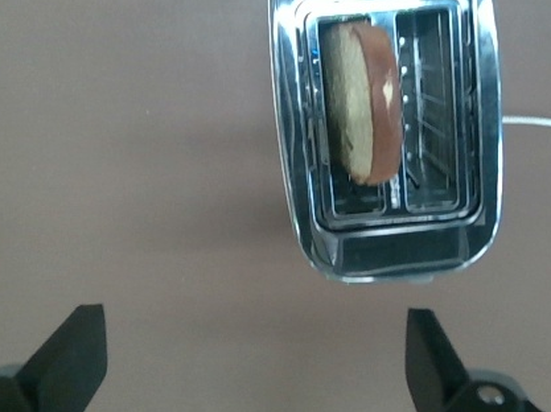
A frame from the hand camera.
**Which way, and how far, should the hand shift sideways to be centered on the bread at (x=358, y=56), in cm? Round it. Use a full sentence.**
Lining my fingers up with the bread at (x=358, y=56) takes a sideways move of 5 centimeters to the right.

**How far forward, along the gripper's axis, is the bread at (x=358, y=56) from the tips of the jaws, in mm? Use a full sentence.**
The forward distance from the fingertips along the approach axis to the bread at (x=358, y=56) is 158 millimeters.

